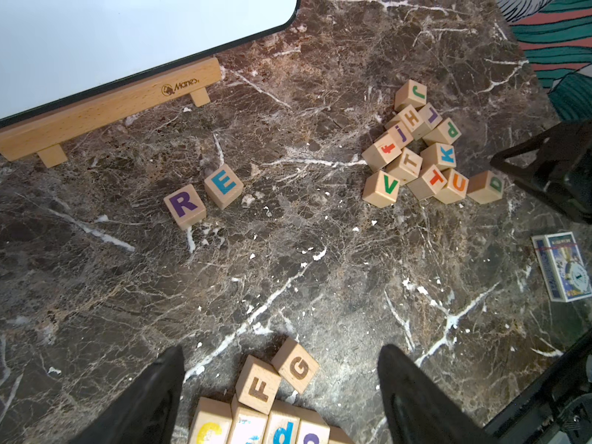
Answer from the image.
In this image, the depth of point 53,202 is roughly 22 cm.
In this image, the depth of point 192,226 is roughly 26 cm.
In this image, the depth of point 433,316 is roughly 33 cm.
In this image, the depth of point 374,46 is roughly 39 cm.
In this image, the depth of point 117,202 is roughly 24 cm.
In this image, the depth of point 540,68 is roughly 57 cm.
